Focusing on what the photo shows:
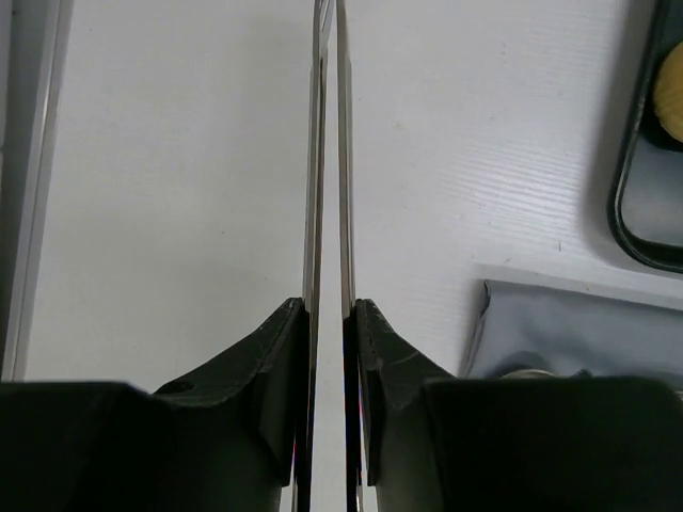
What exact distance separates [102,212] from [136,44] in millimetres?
123

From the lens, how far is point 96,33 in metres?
0.30

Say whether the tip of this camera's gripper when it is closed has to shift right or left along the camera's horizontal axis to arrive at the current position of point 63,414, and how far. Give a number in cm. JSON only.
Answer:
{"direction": "left", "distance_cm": 1.7}

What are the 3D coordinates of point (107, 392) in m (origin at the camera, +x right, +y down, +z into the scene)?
(-0.020, 0.011, 0.034)

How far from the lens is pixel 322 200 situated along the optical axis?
28.7 cm

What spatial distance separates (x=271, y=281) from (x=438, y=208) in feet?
0.41

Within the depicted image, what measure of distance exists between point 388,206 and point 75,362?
26.7 cm

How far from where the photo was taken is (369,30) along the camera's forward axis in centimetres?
27.5

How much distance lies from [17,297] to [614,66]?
0.45 m

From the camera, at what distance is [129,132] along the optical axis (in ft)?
0.98

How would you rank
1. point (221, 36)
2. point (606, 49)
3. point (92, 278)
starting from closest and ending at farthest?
point (606, 49), point (221, 36), point (92, 278)

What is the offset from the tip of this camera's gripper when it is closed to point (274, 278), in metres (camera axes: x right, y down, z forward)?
(-0.043, -0.004, 0.146)

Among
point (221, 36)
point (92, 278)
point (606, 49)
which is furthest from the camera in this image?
point (92, 278)

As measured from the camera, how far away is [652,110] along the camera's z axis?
25.4cm

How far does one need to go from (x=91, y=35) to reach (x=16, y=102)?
0.242ft

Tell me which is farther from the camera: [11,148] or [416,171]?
[11,148]

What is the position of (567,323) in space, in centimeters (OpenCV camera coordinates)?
(14.1, 3.9, 26.3)

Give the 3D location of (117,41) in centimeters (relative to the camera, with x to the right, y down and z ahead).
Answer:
(-16.3, -15.9, 29.6)

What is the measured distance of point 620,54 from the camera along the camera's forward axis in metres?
0.26

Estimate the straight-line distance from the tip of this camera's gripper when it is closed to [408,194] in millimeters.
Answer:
152

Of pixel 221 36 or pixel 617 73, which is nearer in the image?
pixel 617 73

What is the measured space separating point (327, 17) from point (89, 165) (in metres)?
0.20

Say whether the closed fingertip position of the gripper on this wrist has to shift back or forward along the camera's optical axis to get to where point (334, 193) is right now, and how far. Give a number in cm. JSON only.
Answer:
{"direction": "forward", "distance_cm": 13.6}

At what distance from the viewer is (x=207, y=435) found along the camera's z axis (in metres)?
0.05

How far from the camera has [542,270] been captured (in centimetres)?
27.3

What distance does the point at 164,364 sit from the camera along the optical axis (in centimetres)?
31.0
